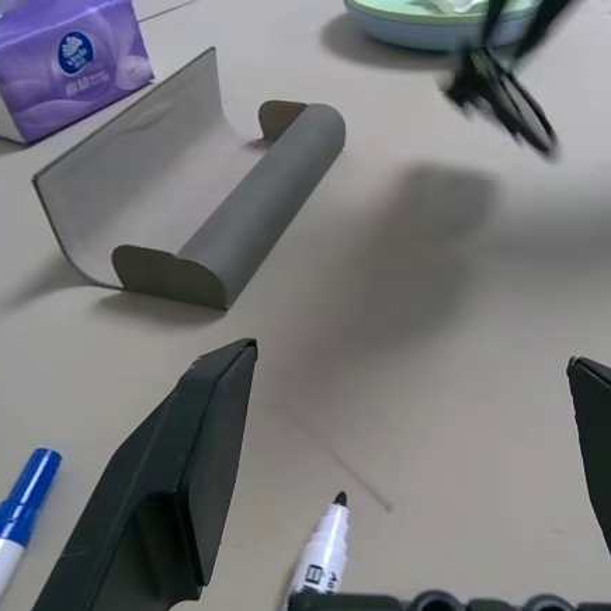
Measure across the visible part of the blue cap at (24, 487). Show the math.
True span: about 3.2 cm
Edge pixels: (4, 538), (40, 449)
Span in the image = sqrt((40 - 4)^2 + (538 - 449)^2) = 96 px
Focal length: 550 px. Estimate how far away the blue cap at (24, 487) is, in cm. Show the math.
Depth = focal length * true span / span in the image = 550 * 3.2 / 96 = 18.3 cm
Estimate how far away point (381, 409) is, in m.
0.215
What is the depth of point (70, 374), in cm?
23.4
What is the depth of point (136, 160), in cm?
29.2
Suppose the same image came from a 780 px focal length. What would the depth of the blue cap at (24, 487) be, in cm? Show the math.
Depth = focal length * true span / span in the image = 780 * 3.2 / 96 = 26.0 cm
